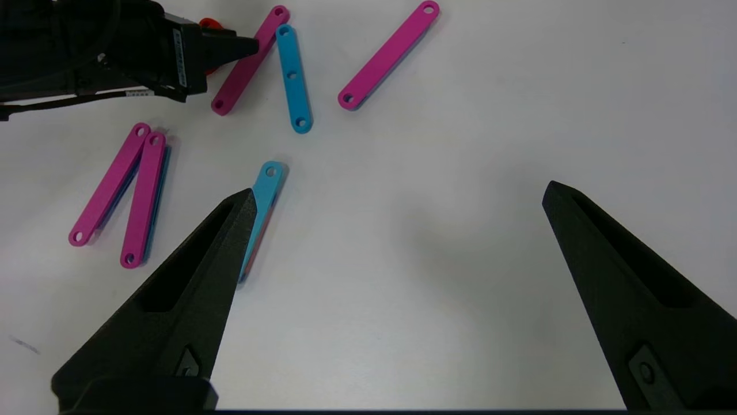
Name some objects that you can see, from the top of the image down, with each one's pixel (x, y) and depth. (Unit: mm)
1. pink plastic strip: [391, 53]; 338 mm
2. pink plastic strip: [244, 70]; 366 mm
3. blue plastic strip: [300, 115]; 342 mm
4. blue plastic strip: [269, 181]; 325 mm
5. pink plastic strip: [144, 196]; 341 mm
6. pink plastic strip: [95, 210]; 346 mm

